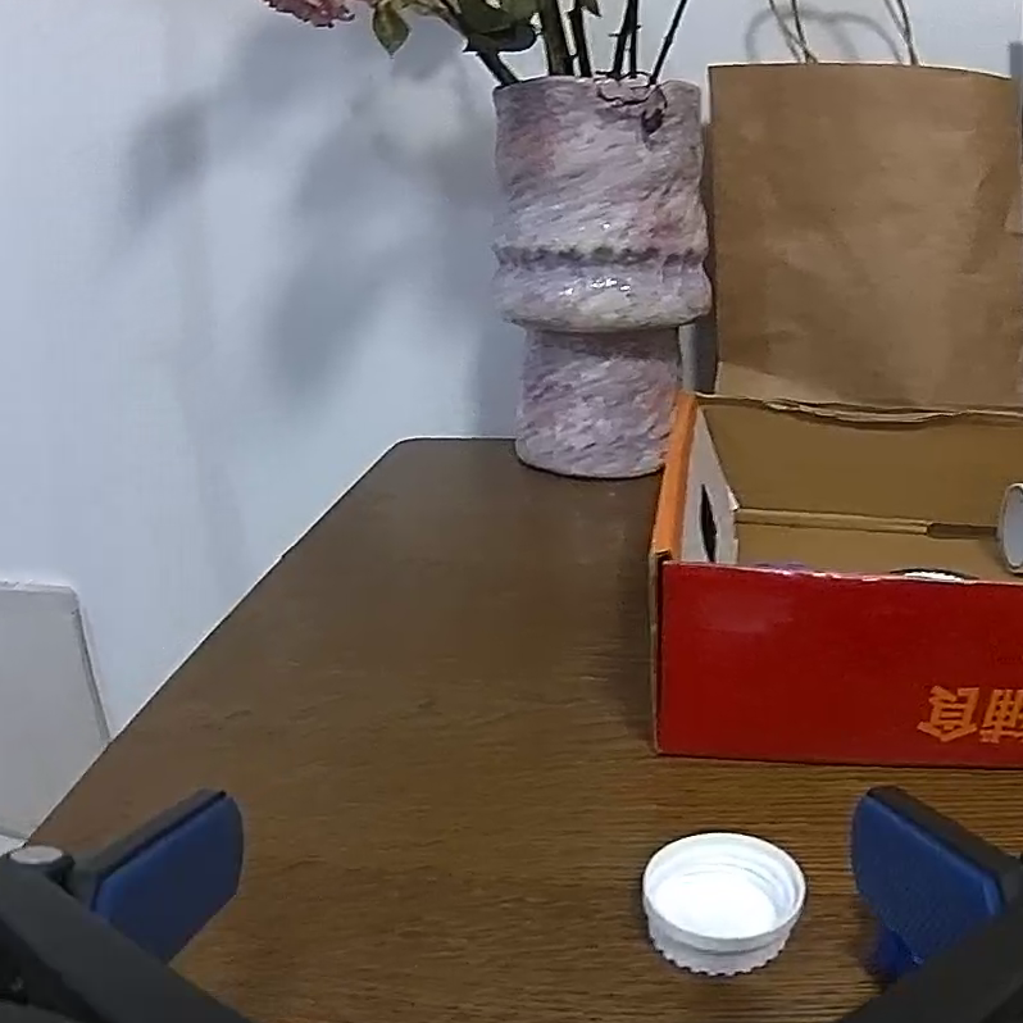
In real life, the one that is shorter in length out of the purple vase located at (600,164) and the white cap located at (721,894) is the white cap.
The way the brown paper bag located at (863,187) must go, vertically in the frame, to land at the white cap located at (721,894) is down.
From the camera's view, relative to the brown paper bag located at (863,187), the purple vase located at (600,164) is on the left.
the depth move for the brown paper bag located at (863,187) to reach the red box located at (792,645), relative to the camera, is closer
